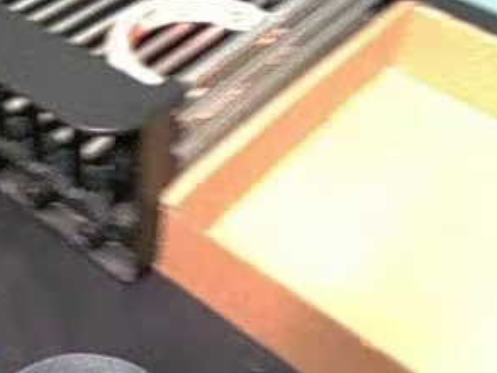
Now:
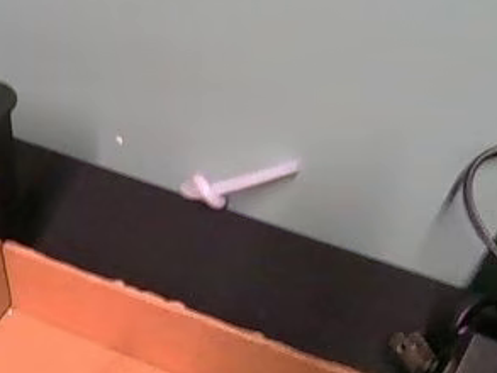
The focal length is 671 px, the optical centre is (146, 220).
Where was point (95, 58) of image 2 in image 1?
out of view
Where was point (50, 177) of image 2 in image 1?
out of view
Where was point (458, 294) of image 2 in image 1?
out of view
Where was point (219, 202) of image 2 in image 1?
out of view
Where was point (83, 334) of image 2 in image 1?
[451, 94]
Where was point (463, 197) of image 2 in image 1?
out of view
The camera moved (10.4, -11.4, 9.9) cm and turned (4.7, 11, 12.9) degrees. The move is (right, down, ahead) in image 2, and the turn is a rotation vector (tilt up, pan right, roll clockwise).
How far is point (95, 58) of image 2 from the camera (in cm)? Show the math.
Match in image 1: out of view, so can't triangulate
Estimated depth ≈ 34.8 cm
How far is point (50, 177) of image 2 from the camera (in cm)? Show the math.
Match in image 1: out of view, so can't triangulate
Estimated depth ≈ 37.7 cm
